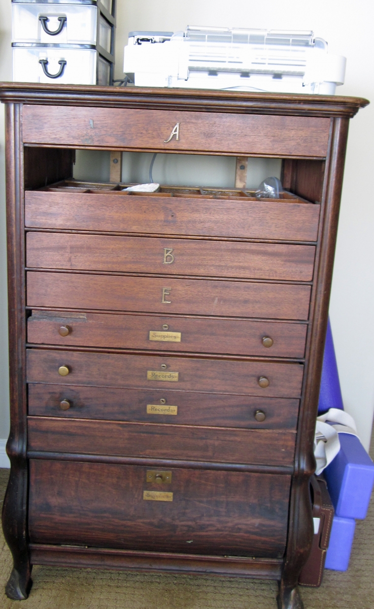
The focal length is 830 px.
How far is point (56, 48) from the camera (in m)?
1.729
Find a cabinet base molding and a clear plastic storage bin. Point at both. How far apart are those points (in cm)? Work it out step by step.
Cabinet base molding: at (155, 561), depth ≈ 190.7 cm
Clear plastic storage bin: at (55, 65), depth ≈ 173.6 cm
Difference across the image ≈ 110.4 cm
Depth difference = 190.7 - 173.6 = 17.1 cm
Total distance = √(difference across the image² + depth difference²) = √(110.4² + 17.1²) = 111.7 cm
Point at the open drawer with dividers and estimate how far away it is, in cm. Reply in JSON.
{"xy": [171, 212], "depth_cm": 171.0}
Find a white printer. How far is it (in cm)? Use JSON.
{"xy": [233, 60], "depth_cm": 168.9}
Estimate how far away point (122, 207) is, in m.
1.714
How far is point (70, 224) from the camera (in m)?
1.730
